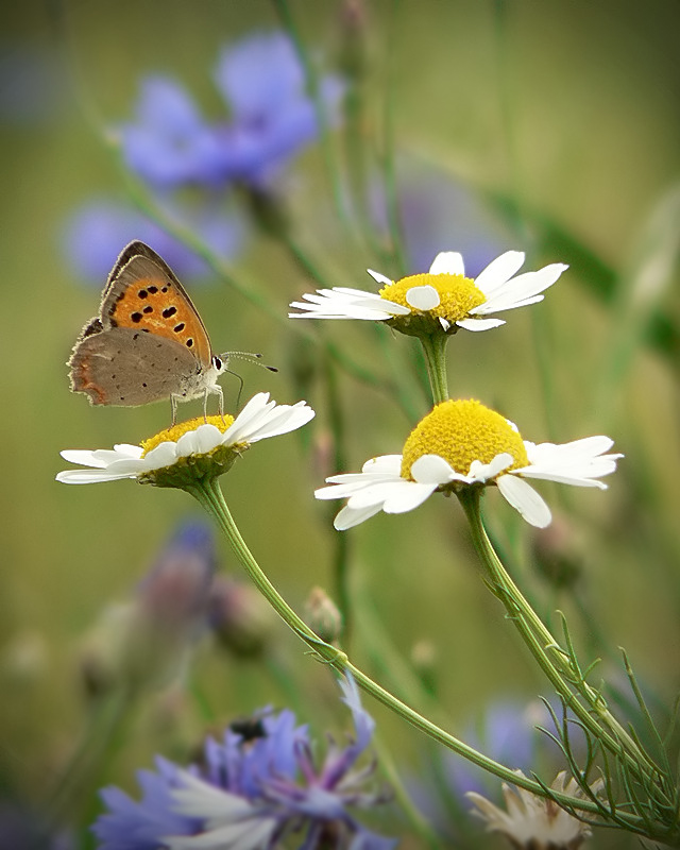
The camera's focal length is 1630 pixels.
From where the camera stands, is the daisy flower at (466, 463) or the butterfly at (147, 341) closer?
the daisy flower

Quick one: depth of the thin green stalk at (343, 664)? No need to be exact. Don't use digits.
twelve centimetres

